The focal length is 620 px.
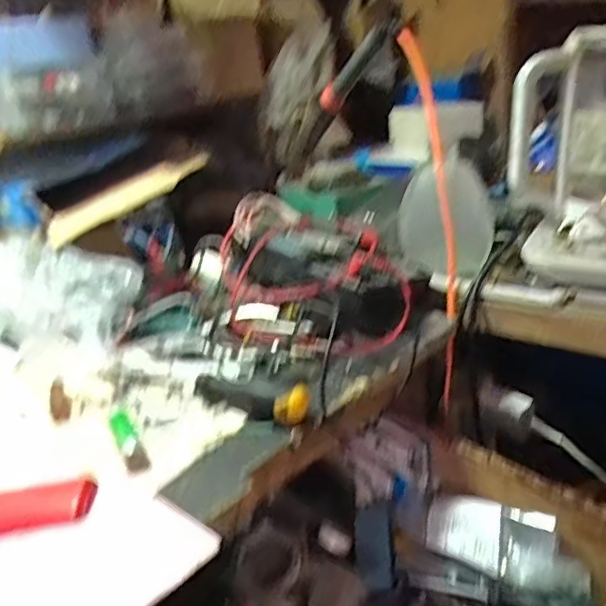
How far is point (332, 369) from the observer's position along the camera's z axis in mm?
551

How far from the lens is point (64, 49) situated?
2.120ft

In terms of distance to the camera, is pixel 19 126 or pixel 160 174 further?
pixel 160 174

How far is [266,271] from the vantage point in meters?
0.619

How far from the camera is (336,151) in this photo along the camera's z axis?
0.971 meters

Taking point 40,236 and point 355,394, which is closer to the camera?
point 355,394

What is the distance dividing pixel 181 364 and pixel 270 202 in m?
0.301

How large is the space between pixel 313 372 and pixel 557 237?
0.288 meters

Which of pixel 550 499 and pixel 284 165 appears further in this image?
pixel 284 165

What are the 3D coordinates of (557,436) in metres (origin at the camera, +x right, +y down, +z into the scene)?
(0.255, 0.134, 0.623)

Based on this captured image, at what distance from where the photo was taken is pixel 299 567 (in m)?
0.541

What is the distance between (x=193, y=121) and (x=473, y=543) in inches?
22.74

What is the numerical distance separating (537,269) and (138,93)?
1.513ft

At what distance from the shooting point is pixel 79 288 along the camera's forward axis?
0.604 meters

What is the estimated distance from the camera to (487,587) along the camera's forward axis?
49.1cm

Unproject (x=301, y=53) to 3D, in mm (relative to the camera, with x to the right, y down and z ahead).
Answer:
(-2, -326, 814)

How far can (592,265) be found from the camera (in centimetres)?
54.7

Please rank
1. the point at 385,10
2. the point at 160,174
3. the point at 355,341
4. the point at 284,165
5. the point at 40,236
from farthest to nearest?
the point at 385,10 → the point at 284,165 → the point at 160,174 → the point at 40,236 → the point at 355,341

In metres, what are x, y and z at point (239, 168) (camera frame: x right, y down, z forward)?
(-0.085, -0.180, 0.834)

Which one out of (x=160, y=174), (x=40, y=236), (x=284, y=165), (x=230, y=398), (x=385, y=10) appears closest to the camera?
(x=230, y=398)

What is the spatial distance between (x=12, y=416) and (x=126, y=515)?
0.173 metres

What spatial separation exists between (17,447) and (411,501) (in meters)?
0.330

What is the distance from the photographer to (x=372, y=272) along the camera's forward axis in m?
0.554
